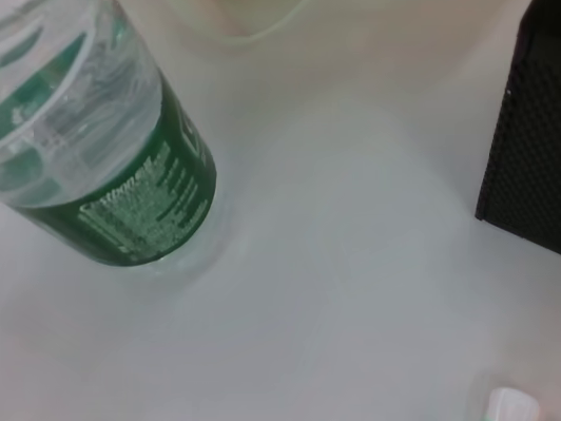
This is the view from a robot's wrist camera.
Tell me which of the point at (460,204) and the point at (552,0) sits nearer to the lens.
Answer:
point at (552,0)
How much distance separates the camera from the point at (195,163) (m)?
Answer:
0.205
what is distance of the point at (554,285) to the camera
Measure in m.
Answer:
0.218
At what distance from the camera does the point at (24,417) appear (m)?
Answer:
0.236
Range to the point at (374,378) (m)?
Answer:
0.217
